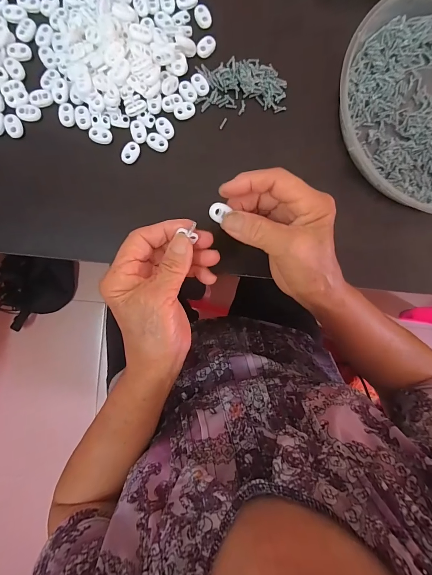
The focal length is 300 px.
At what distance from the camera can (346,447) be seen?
237 millimetres

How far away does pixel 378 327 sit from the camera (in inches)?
11.04

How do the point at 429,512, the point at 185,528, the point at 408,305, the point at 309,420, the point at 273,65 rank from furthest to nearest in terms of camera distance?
1. the point at 408,305
2. the point at 273,65
3. the point at 309,420
4. the point at 185,528
5. the point at 429,512

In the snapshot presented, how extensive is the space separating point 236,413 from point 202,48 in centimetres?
37.2

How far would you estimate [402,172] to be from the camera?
1.059ft

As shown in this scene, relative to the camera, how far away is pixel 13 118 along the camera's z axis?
0.29m

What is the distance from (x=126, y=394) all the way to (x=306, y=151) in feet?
1.00

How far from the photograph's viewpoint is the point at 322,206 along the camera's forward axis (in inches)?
8.93

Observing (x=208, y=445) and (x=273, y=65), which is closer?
(x=208, y=445)

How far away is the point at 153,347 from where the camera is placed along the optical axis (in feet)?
0.71

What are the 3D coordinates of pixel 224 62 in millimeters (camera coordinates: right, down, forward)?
(8, -238, 314)

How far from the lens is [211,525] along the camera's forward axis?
194 mm

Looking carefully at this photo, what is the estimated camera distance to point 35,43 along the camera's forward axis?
0.30 meters

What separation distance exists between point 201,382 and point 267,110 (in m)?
0.31

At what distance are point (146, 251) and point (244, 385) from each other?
17.1 cm

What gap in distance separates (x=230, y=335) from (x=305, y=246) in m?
0.21

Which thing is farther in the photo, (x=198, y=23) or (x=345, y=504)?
(x=198, y=23)

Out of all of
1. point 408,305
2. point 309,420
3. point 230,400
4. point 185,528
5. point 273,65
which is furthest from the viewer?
point 408,305

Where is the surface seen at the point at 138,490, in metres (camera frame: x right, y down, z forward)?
(-0.067, 0.175, 0.256)

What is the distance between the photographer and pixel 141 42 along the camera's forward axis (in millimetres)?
292

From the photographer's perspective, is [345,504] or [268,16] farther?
[268,16]

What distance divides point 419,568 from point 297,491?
69 millimetres

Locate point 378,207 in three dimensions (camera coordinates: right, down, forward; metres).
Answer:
(0.181, -0.089, 0.331)
